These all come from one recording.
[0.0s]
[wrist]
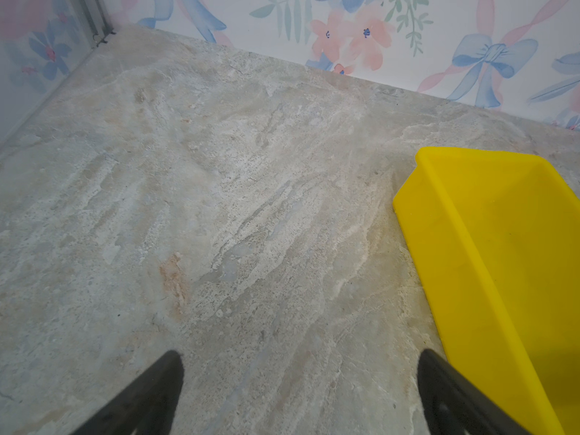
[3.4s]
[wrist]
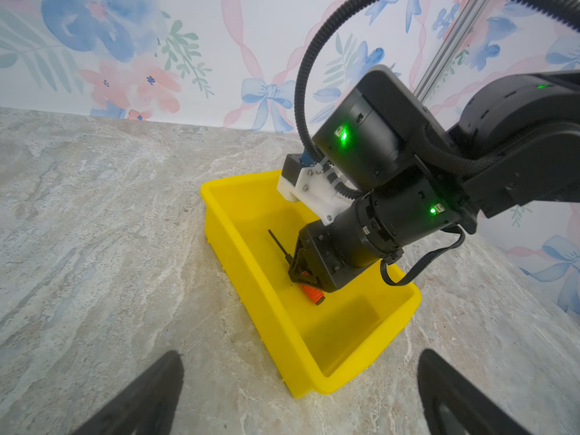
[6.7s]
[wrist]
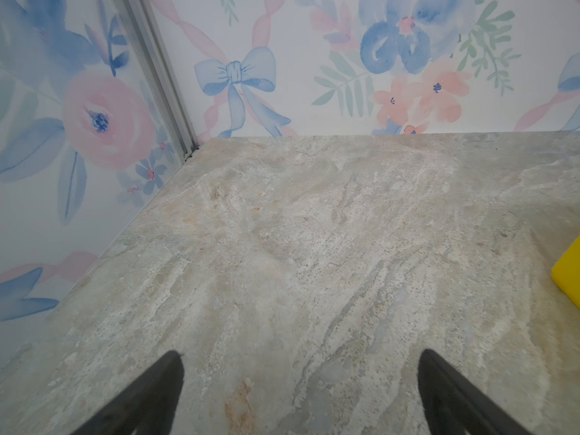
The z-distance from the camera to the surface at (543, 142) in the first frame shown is 43 cm.
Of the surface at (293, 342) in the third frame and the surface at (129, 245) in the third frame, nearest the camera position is the surface at (293, 342) in the third frame.
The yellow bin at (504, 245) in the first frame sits 29 cm from the camera.
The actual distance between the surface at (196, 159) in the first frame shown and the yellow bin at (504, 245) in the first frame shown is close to 39 cm.
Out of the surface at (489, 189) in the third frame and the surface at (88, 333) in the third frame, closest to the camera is the surface at (88, 333) in the third frame.
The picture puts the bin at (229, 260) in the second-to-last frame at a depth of 28 cm.
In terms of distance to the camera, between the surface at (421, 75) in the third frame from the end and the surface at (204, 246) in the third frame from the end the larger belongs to the surface at (421, 75) in the third frame from the end.
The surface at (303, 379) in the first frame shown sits 19 cm from the camera.
